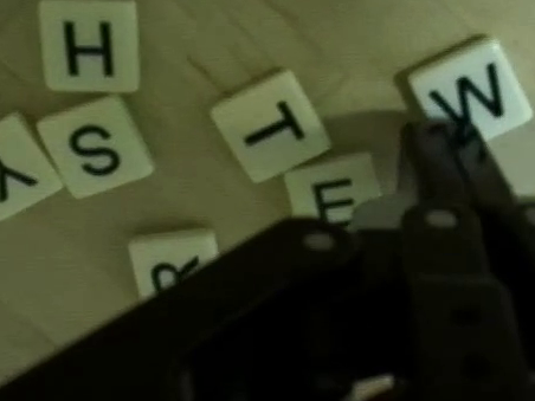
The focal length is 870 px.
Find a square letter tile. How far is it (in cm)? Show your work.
Pixel: (269, 123)
Edges: (231, 149), (311, 106)
Size in pixels = sqrt((311 - 231)^2 + (149 - 106)^2) = 91 px
Physical size ≈ 1.9 cm
Depth = focal length * physical size / size in pixels = 870 * 1.9 / 91 = 18.2 cm
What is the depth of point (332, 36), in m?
0.171
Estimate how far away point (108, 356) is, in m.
0.097
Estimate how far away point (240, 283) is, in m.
0.110
